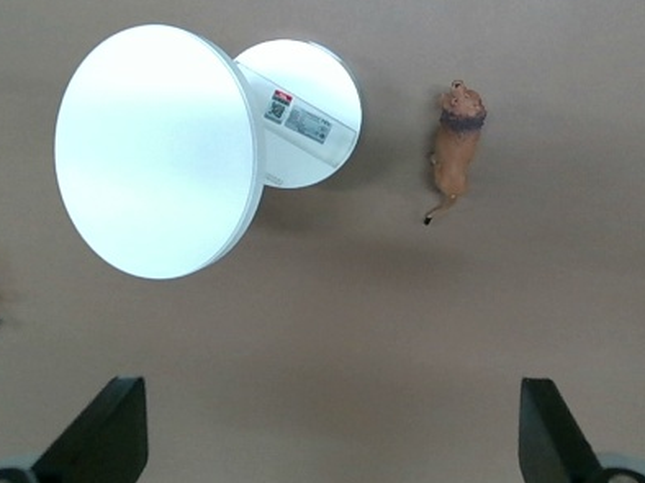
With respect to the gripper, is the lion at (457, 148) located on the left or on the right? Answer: right
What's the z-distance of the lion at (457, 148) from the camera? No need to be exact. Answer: 47 centimeters
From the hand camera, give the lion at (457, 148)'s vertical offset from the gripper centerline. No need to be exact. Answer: 4 centimeters up
